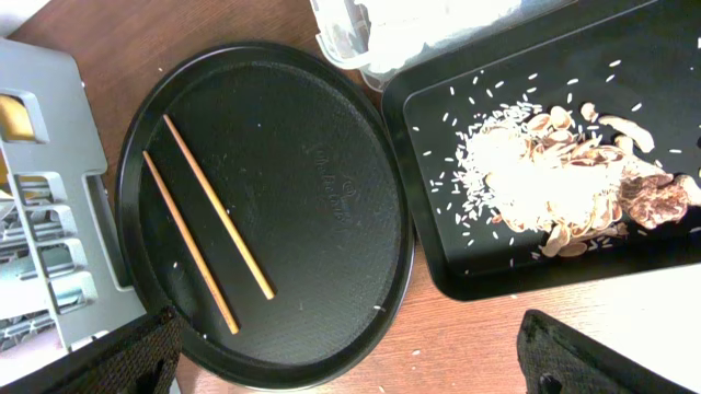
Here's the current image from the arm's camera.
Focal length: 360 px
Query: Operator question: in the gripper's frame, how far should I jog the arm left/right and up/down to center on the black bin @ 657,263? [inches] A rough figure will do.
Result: Right: 8 inches and down: 3 inches
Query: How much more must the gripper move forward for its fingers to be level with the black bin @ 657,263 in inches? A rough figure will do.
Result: 5 inches
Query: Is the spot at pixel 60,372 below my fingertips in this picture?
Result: Yes
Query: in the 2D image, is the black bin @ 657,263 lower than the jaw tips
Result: No
